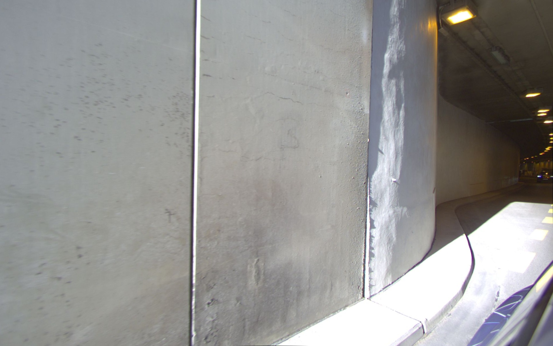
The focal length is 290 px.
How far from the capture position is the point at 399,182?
11.8 feet

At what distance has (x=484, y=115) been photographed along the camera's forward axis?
16.3 m

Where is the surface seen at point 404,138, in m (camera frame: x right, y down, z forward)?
(1.71, -0.39, 3.71)

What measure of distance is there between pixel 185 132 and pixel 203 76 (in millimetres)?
350

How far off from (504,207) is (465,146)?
4099mm

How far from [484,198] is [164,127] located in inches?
693

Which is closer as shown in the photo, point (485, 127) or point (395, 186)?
point (395, 186)

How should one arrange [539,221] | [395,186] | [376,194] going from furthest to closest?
[539,221]
[395,186]
[376,194]

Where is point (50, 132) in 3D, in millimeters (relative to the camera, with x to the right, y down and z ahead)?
(-1058, -169, 1362)

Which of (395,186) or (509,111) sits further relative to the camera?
(509,111)

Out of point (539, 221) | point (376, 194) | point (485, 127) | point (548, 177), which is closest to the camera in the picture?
point (376, 194)

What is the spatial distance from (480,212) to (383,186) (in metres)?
9.09

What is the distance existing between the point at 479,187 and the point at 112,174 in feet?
64.9

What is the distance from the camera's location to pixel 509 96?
473 inches

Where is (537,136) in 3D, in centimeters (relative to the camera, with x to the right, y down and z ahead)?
(2446, -295, 2641)

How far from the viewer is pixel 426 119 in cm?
449

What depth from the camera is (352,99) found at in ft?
9.43

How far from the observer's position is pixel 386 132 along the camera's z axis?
3.38 metres

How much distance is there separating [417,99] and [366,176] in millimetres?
1777

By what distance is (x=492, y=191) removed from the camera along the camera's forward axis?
1801cm

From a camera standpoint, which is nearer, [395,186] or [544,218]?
[395,186]

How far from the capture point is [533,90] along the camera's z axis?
34.3 ft

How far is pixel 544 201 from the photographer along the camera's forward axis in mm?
13452
